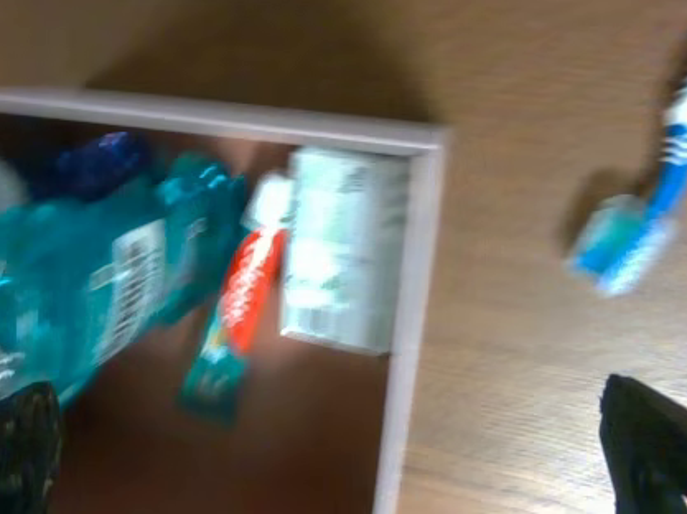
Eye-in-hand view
To grasp the toothpaste tube at (211, 383), the jaws have to slide left.
In the pointing direction, the distance still to close between the jaws and the toothpaste tube at (211, 383) is fifteen centimetres.
